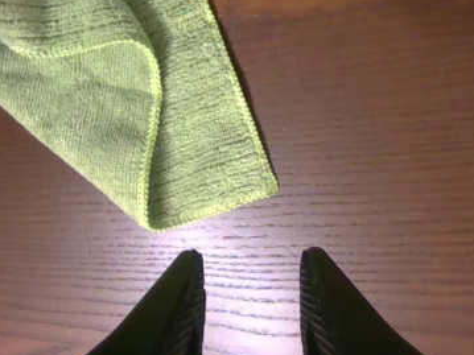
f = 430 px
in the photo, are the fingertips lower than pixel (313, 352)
no

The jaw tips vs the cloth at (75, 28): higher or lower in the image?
lower

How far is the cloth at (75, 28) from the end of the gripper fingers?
171 mm

